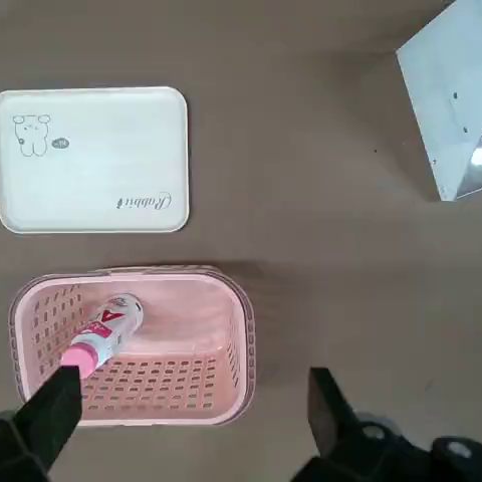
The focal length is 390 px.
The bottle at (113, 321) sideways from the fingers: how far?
Left: 14 cm

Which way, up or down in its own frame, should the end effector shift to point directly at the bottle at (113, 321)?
Down

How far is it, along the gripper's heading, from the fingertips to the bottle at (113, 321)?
36 cm

